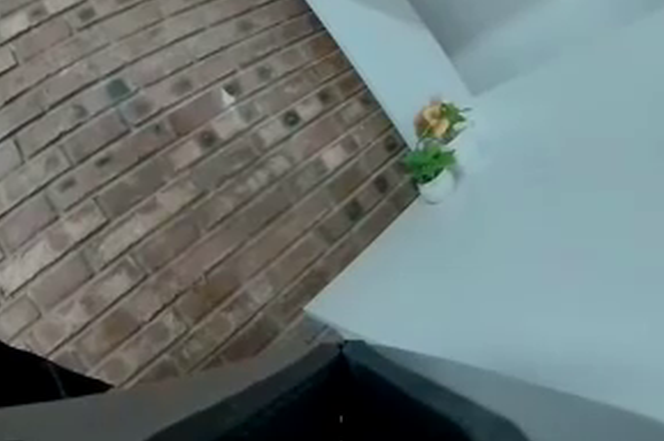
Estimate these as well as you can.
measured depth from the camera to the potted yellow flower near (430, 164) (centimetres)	56.0
